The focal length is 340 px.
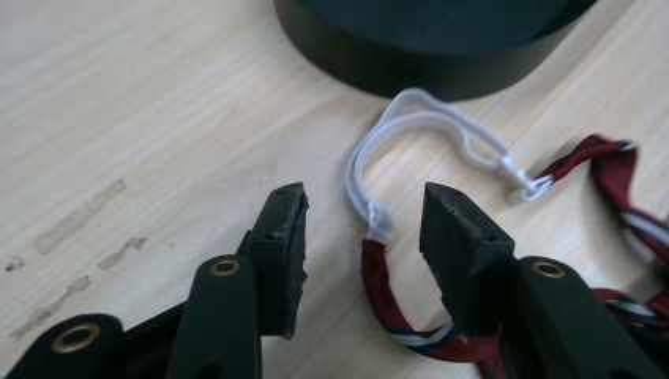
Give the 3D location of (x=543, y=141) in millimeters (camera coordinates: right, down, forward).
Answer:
(90, -21, 146)

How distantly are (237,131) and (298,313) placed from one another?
0.08 metres

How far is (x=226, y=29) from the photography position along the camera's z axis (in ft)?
0.56

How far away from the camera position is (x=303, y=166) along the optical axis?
0.14 metres

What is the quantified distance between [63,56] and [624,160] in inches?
10.02

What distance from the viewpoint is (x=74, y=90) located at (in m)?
0.16

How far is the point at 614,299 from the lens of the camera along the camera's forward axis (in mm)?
96

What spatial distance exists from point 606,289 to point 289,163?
0.413 ft

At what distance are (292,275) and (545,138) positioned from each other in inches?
5.04

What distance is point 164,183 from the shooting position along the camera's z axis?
0.14 metres

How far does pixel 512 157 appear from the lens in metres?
0.14

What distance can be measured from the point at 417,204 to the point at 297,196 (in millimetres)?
60

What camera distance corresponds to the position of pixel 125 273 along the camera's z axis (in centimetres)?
12.6

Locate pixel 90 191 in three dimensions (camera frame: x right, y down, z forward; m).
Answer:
(-0.099, 0.001, 0.138)

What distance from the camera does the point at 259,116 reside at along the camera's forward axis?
0.496 feet

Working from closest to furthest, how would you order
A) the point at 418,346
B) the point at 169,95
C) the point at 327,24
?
the point at 418,346, the point at 327,24, the point at 169,95

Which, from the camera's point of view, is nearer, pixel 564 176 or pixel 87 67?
pixel 564 176

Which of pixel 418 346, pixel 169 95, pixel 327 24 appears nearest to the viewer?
pixel 418 346

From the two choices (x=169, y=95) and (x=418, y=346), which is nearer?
(x=418, y=346)

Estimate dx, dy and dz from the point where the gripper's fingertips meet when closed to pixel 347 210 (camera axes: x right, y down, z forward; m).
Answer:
(-0.004, 0.001, 0.021)

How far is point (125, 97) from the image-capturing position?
6.13 inches

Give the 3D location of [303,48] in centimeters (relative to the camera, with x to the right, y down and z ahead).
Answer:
(-1.4, -6.5, 15.8)

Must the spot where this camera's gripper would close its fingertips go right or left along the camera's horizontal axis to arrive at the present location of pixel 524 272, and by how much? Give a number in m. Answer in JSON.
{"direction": "right", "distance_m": 0.027}

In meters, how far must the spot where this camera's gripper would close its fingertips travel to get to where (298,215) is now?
0.03

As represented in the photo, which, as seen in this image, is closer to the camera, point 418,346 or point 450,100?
point 418,346

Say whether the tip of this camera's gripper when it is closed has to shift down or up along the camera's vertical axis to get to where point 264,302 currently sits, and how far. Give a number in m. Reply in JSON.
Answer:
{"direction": "down", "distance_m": 0.017}

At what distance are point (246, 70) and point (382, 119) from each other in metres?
0.07
